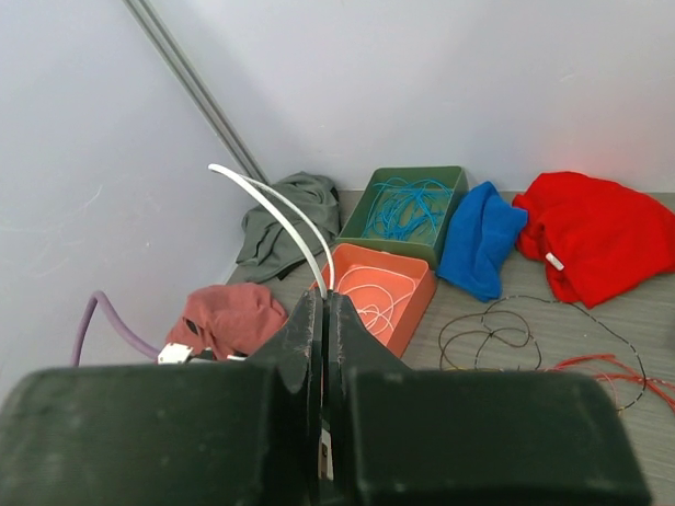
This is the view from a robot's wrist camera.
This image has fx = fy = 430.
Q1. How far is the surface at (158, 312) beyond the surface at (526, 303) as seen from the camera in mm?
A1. Around 257 millimetres

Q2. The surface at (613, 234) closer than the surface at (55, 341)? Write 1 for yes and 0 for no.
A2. 1

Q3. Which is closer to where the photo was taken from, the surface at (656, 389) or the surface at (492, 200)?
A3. The surface at (656, 389)

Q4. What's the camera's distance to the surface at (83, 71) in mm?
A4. Around 713 millimetres

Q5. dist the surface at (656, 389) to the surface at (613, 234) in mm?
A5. Around 203 millimetres

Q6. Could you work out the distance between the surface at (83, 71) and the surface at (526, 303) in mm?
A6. Around 801 millimetres

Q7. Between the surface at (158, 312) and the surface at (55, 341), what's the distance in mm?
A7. Around 192 millimetres

